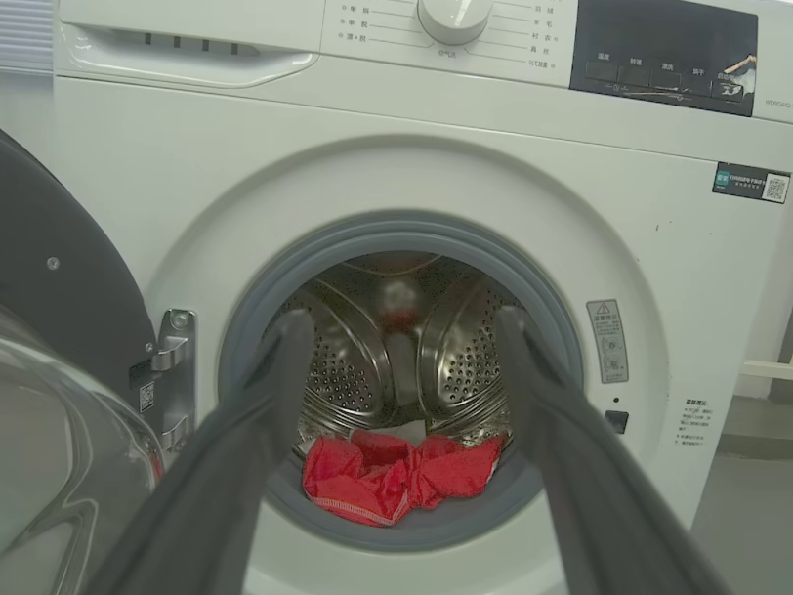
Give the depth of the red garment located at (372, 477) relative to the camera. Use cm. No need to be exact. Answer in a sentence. In this image, the depth of the red garment located at (372, 477) is roughly 51cm.
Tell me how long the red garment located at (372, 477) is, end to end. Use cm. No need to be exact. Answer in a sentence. At full length, the red garment located at (372, 477) measures close to 19cm.
